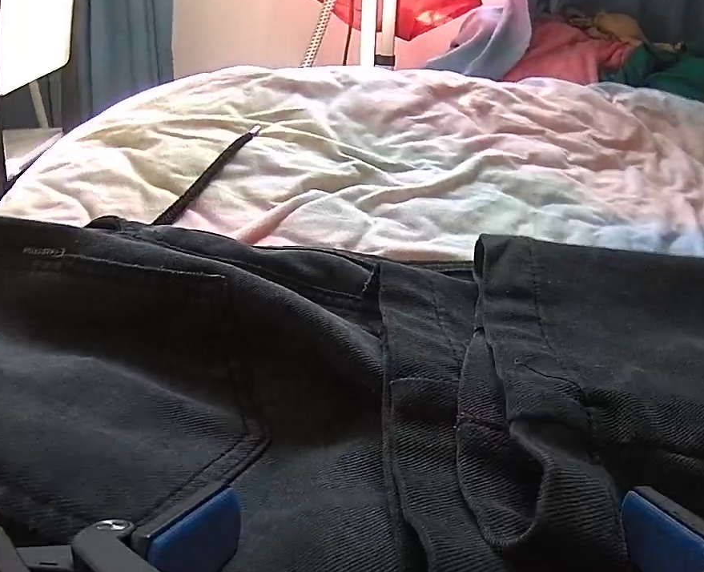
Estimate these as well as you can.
camera distance pixel column 243, row 84 minus pixel column 26, row 340 - 39.1 cm.
camera distance pixel column 271, row 42 minus pixel column 357, row 335 - 147.5 cm.
true distance pixel column 271, row 42 to pixel column 357, row 335 - 167.9 cm.
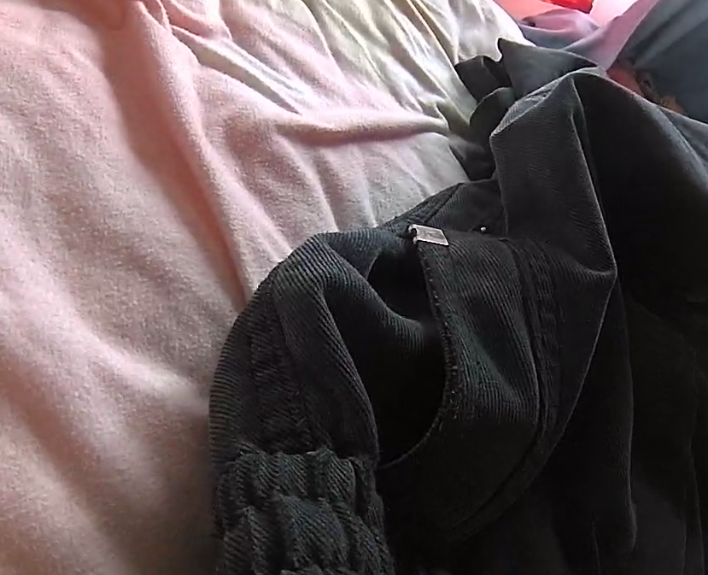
camera distance pixel column 461, row 25 minus pixel column 12, row 121 - 34.0 cm.
camera distance pixel column 286, row 27 minus pixel column 70, row 345 - 17.8 cm.
true distance pixel column 201, row 230 to pixel column 70, row 345 - 6.4 cm.
